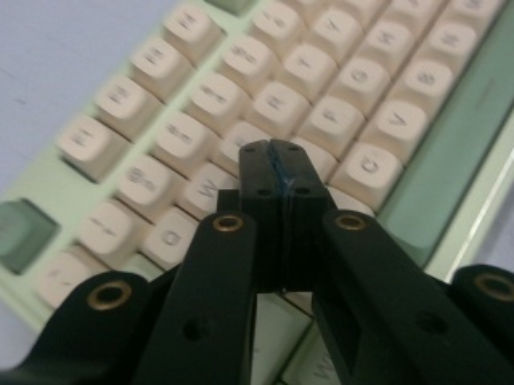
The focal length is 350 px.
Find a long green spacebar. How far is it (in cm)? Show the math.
Position in the image: (424, 201)
Opposite edges: (444, 106), (495, 134)
Size in pixels = sqrt((495 - 444)**2 + (134 - 106)**2) = 58 px
Physical size ~ 1.8 cm
Depth = focal length * physical size / size in pixels = 350 * 1.8 / 58 = 10.9 cm
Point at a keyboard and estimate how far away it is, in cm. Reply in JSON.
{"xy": [407, 85], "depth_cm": 11.5}
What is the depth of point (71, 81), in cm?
17.9
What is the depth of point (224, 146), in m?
0.114
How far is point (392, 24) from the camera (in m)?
0.124
